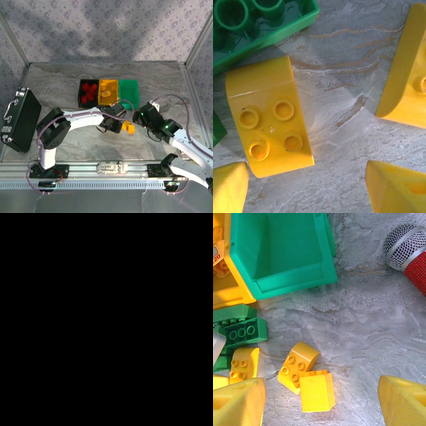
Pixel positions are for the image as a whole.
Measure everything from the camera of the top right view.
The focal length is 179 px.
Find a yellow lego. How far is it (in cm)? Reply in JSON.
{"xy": [270, 115], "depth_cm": 8.2}
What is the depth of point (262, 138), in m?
0.084
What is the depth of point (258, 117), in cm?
8.0
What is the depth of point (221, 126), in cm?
9.9
